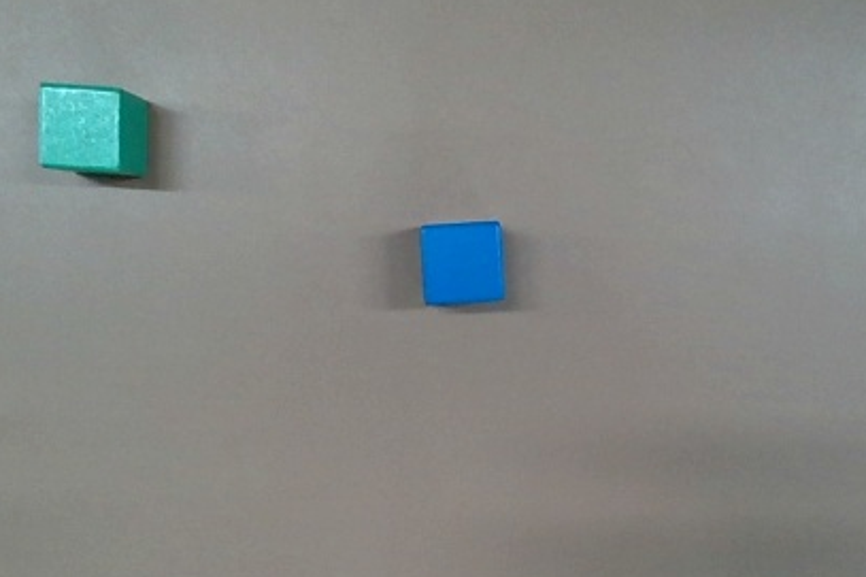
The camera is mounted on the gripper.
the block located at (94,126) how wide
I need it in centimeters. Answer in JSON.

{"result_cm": 6.3}

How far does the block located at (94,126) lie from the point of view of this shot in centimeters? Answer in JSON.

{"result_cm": 48.8}

